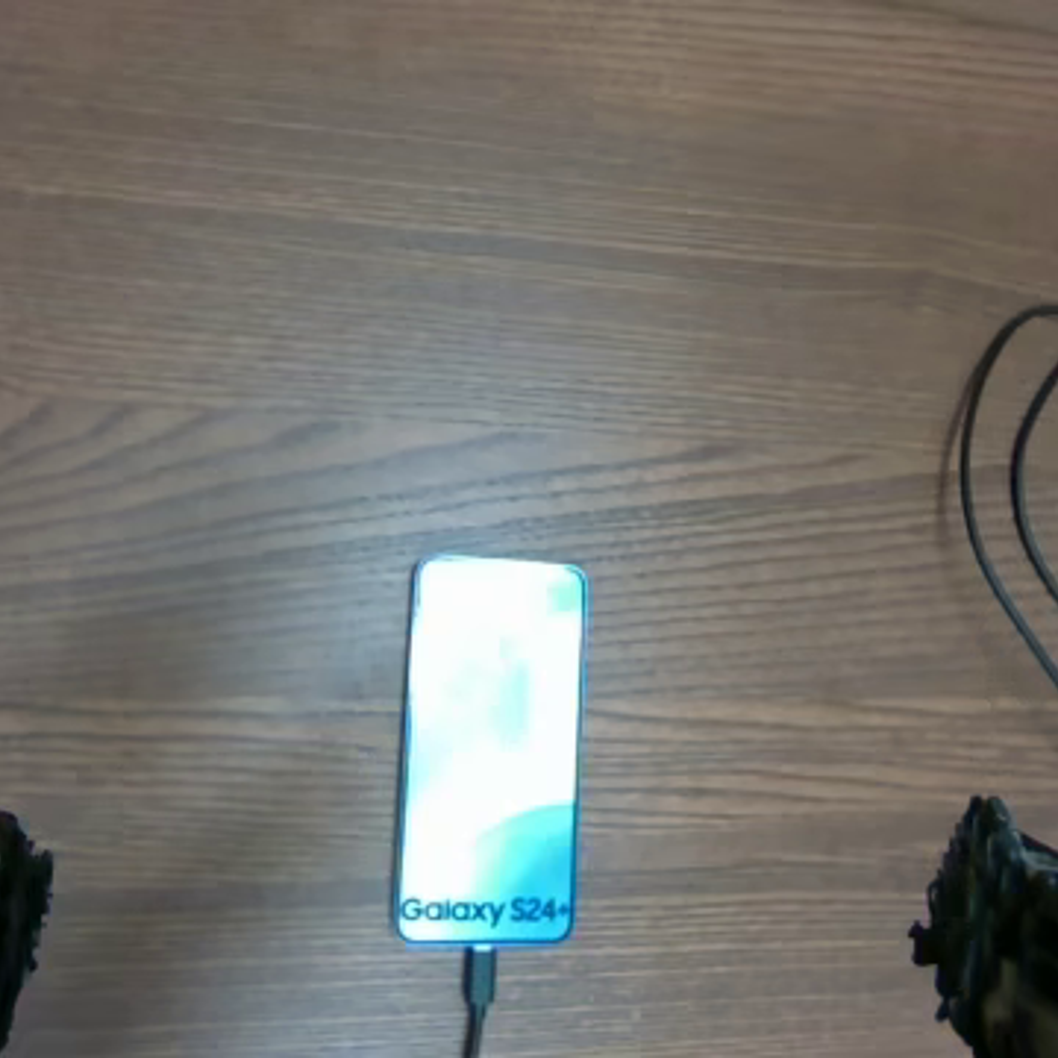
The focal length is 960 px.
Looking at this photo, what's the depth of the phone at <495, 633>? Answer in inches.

Looks like 16.1 inches.

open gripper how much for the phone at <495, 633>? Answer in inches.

Just about 2.9 inches.

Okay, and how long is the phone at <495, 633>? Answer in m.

It measures roughly 0.158 meters.

